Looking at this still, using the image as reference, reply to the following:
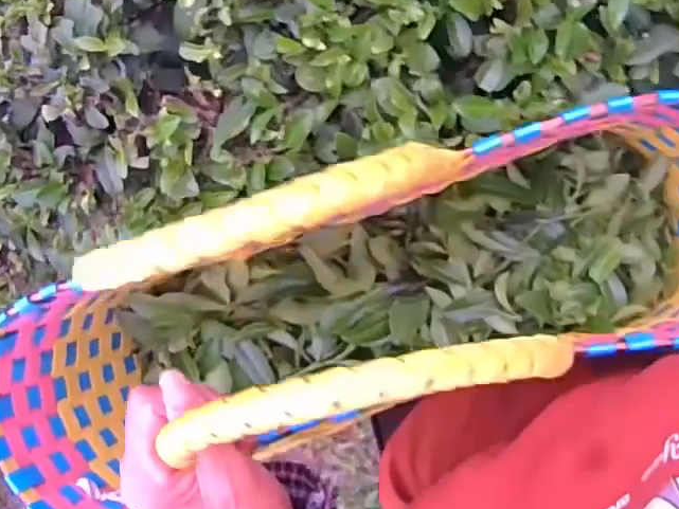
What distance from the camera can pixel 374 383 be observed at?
7.29 inches

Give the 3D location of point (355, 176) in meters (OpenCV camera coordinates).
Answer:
(0.005, -0.024, 0.206)

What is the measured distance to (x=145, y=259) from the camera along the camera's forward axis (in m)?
0.197

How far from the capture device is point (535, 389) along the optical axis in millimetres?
386

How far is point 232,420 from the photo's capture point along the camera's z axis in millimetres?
192

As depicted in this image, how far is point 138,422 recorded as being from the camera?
0.251 metres

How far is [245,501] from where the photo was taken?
0.254m

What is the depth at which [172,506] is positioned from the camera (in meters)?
0.257

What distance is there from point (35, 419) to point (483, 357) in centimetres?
34.4

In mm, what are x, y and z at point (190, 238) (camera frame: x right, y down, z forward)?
(-45, -4, 194)

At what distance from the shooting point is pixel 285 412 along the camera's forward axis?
186 mm

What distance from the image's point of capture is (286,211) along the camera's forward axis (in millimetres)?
196

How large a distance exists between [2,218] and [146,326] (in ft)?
0.655

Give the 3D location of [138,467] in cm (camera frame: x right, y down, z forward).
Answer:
(-8.4, 8.8, 24.9)
